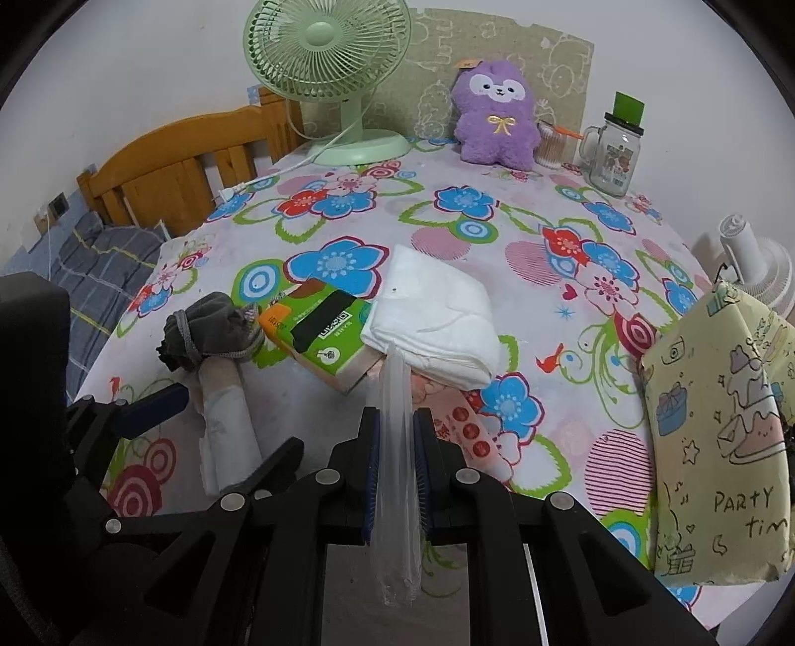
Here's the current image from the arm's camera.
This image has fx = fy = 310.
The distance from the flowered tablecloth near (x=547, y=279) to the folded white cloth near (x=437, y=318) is 5 inches.
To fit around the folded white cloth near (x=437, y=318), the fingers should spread 3 inches.
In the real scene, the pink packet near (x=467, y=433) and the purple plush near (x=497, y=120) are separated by 17 inches, point to point.
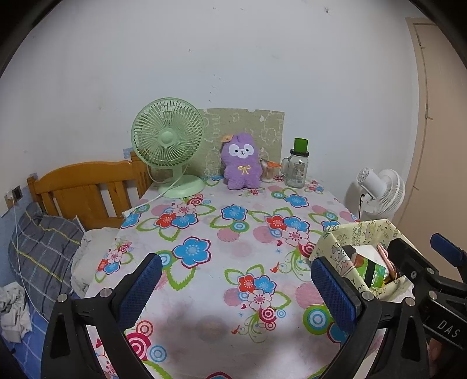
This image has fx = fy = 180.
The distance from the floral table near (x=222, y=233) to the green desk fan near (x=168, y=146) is 11 inches.
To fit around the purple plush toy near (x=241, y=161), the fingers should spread 5 inches.
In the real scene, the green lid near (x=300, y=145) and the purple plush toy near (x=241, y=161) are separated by 9 inches, point to point.
